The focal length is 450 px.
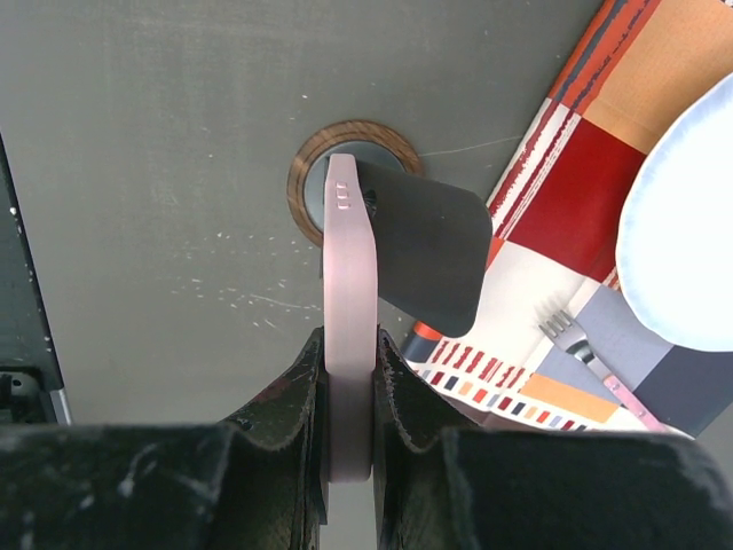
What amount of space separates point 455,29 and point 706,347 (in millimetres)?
290

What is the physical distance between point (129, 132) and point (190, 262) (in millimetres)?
95

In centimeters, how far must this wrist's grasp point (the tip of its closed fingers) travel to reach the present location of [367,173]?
10.3

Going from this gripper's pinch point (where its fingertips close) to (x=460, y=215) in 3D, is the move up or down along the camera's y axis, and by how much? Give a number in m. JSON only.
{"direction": "up", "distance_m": 0.046}

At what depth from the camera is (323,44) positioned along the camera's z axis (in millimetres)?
270

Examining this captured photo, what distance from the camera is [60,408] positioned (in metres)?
0.37

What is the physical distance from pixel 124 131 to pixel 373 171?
176 millimetres

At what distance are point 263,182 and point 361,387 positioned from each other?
22.7 centimetres

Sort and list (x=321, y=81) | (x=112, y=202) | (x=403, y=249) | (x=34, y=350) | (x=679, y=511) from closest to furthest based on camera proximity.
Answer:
(x=679, y=511) → (x=403, y=249) → (x=321, y=81) → (x=112, y=202) → (x=34, y=350)

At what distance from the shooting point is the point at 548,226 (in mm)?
320

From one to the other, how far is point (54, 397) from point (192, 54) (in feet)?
0.97

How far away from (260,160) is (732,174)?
1.035ft

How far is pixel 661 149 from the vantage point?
0.881 ft

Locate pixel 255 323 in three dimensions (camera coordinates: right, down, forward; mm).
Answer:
(-86, 35, 348)

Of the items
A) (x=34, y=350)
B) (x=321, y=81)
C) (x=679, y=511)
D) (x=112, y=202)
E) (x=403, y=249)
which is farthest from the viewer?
(x=34, y=350)

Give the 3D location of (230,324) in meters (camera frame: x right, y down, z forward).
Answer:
(-0.105, 0.036, 0.348)

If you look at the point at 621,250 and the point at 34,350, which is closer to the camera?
the point at 621,250

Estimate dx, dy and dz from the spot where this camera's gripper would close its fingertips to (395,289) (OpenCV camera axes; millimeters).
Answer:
(18, -15, 75)

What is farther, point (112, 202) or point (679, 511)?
point (112, 202)

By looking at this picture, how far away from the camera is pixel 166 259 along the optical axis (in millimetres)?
323

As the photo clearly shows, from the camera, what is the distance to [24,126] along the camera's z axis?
0.28 meters

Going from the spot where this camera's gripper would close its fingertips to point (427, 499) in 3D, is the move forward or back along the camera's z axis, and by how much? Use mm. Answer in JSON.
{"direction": "back", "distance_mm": 111}

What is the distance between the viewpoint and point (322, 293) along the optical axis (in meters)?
0.34

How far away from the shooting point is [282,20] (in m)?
0.26

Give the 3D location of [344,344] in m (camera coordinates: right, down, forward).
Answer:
(-0.005, 0.015, 0.103)

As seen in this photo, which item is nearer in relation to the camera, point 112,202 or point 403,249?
point 403,249

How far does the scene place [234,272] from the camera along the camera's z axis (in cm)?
33.0
